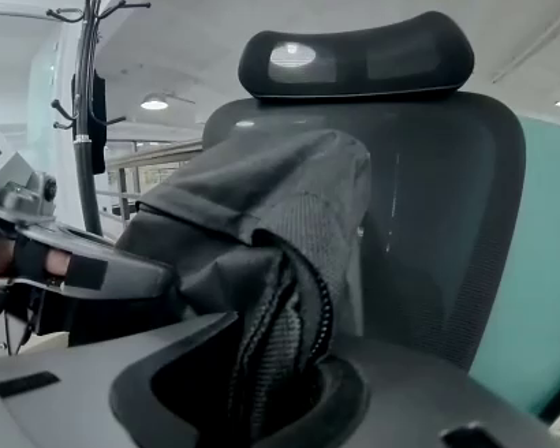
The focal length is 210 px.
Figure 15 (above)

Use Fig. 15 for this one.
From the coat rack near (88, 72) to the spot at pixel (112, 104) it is 456 centimeters.
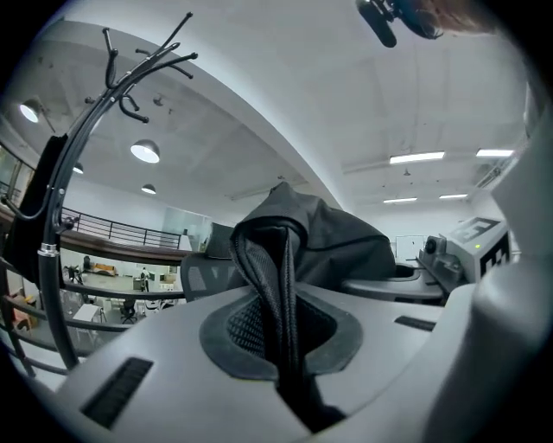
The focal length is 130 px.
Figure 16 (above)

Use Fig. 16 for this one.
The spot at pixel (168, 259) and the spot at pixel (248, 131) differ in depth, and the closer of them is the spot at pixel (168, 259).
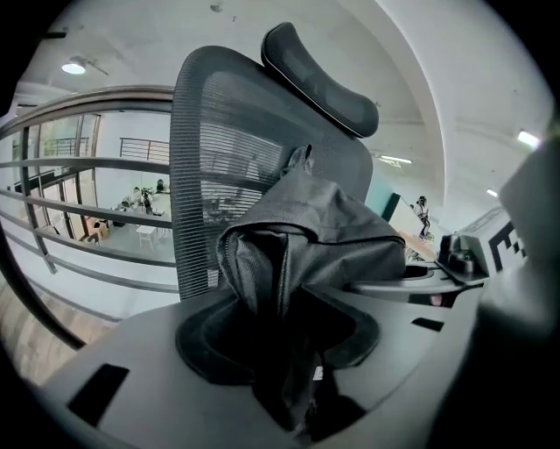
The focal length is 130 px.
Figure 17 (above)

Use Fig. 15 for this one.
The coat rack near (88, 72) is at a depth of 33 centimeters.
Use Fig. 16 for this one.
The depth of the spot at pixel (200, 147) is 294 centimeters.
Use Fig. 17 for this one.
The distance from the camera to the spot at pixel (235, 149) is 16 centimeters.
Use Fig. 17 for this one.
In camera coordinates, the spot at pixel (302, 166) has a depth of 21 centimeters.
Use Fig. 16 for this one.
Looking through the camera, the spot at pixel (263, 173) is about 407 centimeters away.
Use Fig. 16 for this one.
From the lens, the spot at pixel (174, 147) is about 268 centimeters away.
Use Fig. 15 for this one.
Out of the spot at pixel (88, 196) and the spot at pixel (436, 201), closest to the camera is the spot at pixel (436, 201).
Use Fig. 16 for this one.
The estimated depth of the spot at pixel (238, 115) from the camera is 96 centimeters.
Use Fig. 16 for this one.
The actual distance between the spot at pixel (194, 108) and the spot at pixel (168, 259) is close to 299 centimeters.
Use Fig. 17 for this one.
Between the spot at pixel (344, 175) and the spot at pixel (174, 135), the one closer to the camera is the spot at pixel (174, 135).
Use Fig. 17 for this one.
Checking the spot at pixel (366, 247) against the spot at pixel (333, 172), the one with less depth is the spot at pixel (366, 247).
